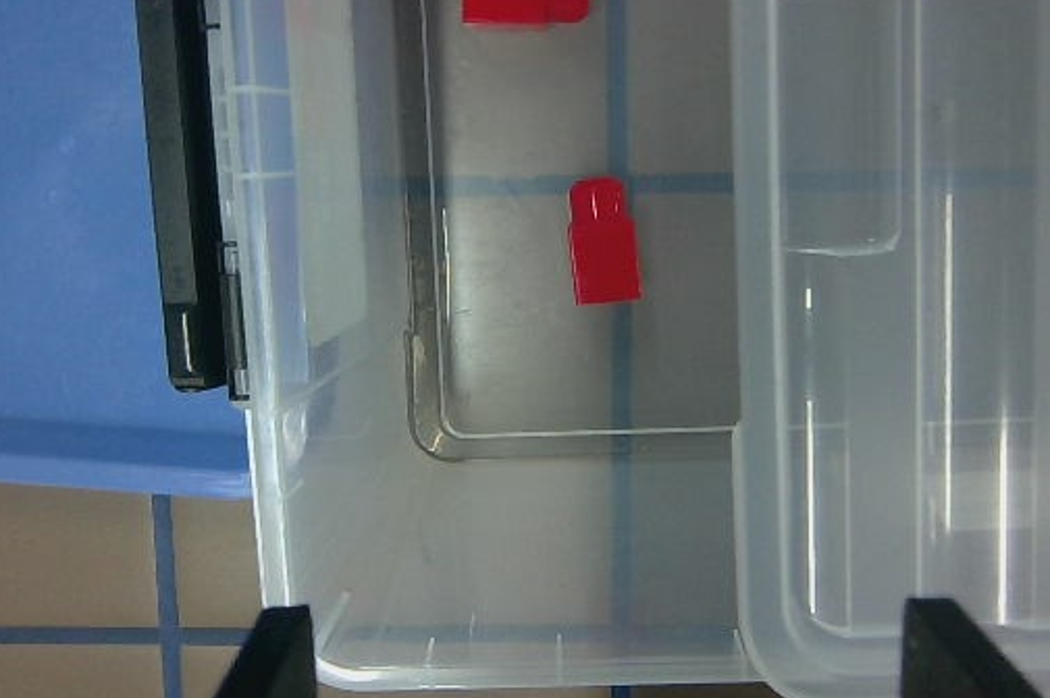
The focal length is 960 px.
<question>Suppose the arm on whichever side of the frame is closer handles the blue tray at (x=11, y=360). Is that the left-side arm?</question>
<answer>Yes</answer>
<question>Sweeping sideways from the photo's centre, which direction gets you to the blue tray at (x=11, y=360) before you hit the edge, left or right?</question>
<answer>Left</answer>
